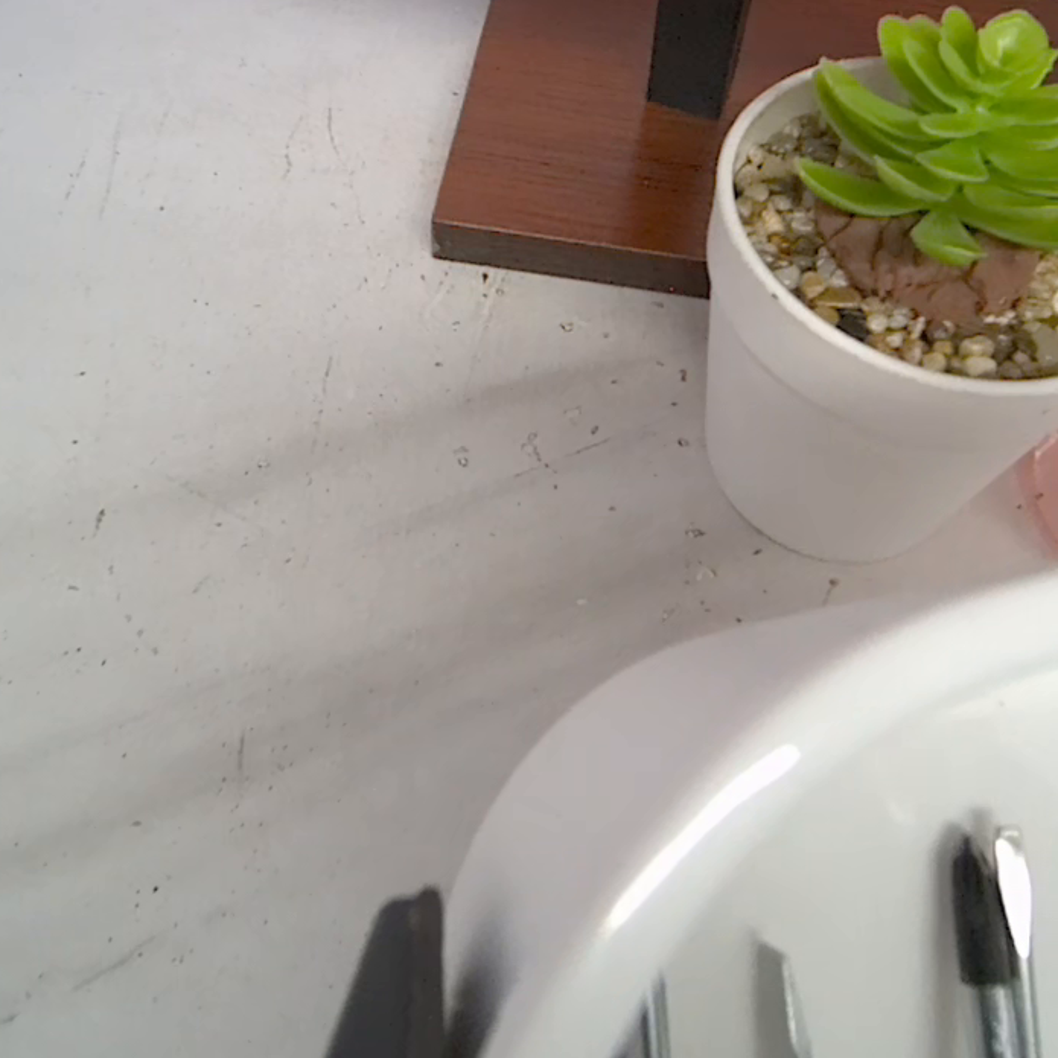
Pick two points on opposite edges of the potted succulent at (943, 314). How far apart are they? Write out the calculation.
Real size: about 9.0 cm
Edge pixels: (767, 91), (1040, 438)
Size in pixels = sqrt((1040 - 767)^2 + (438 - 91)^2) = 442 px
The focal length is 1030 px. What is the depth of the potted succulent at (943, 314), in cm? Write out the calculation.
Depth = focal length * real size / size in pixels = 1030 * 9.0 / 442 = 21.0 cm
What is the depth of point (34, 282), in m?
0.319
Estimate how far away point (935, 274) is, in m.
0.208
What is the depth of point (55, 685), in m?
0.246
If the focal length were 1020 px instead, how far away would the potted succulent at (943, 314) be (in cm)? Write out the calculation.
Depth = focal length * real size / size in pixels = 1020 * 9.0 / 442 = 20.8 cm
